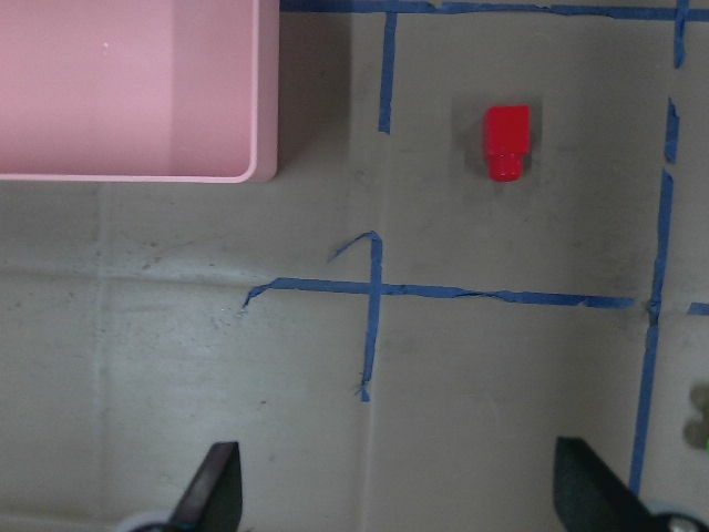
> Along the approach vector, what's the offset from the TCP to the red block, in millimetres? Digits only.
258
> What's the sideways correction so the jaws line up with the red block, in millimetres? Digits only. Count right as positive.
+103
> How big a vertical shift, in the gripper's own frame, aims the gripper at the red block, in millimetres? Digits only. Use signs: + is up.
+142
